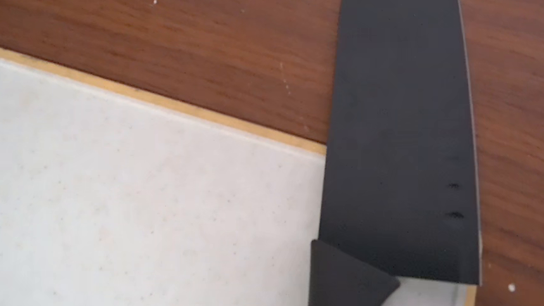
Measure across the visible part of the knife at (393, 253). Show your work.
Real size ≈ 7.2 cm
Edge pixels: (312, 242), (479, 265)
Size in the image = √((479 - 312)² + (265 - 242)²) = 169 px
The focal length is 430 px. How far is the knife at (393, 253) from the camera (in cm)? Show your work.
Distance = focal length × real size / size in the image = 430 × 7.2 / 169 = 18.3 cm
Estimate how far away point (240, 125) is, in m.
0.20
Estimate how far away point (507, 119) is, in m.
0.21
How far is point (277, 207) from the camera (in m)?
0.18
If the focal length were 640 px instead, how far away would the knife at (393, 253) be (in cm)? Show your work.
Distance = focal length × real size / size in the image = 640 × 7.2 / 169 = 27.3 cm
